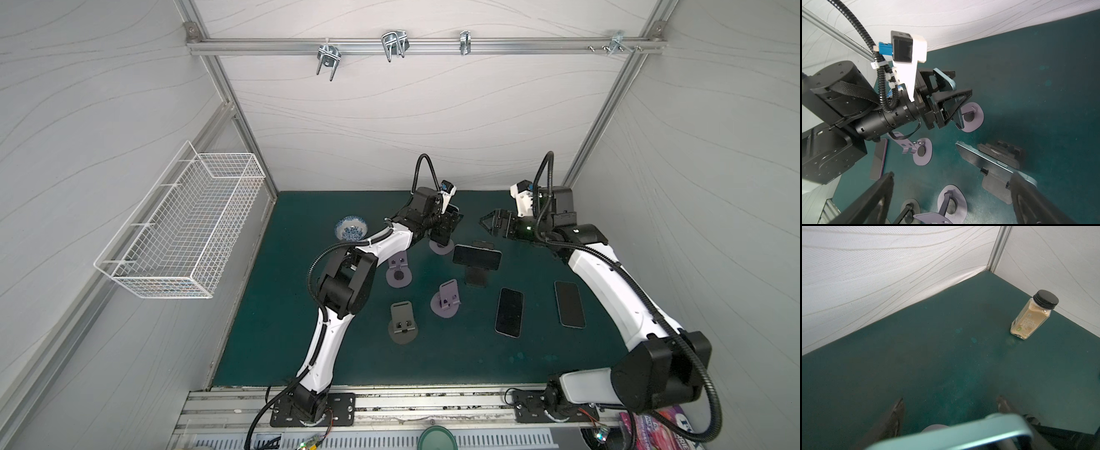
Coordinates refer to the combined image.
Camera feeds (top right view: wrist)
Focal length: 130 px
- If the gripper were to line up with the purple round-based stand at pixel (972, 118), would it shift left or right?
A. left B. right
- B.
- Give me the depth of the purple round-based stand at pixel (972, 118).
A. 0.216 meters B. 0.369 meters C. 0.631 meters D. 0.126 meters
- B.
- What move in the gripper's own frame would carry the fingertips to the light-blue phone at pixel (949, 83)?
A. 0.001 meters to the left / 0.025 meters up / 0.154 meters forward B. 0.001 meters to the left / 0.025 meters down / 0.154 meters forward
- A.
